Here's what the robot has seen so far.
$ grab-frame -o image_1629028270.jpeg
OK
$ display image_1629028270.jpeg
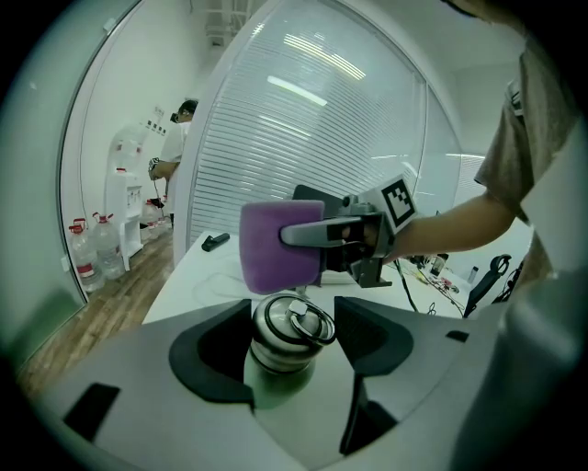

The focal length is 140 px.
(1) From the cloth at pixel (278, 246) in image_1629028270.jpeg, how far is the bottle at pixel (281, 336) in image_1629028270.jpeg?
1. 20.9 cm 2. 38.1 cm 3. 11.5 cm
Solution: 3. 11.5 cm
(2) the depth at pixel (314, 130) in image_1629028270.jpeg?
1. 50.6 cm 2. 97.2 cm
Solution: 1. 50.6 cm
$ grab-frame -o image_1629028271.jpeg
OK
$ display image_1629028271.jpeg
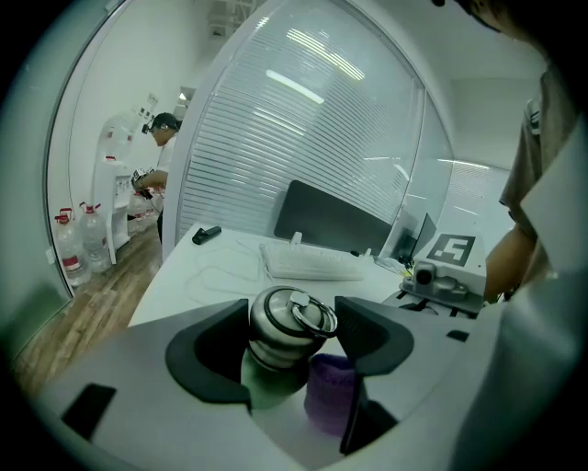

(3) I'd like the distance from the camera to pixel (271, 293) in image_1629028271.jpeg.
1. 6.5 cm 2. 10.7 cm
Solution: 2. 10.7 cm
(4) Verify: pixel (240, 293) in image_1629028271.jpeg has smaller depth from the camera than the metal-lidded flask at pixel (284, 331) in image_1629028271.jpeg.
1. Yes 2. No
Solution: 2. No
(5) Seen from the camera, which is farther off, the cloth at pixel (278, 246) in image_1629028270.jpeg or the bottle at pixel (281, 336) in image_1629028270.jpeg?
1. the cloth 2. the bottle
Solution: 1. the cloth
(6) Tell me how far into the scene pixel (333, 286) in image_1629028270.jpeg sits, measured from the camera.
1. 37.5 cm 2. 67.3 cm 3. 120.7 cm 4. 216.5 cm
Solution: 1. 37.5 cm
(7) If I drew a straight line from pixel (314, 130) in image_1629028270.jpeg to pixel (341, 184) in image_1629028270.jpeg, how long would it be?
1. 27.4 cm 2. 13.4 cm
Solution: 1. 27.4 cm
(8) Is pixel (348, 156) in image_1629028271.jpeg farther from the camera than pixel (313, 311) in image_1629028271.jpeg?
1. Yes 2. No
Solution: 1. Yes
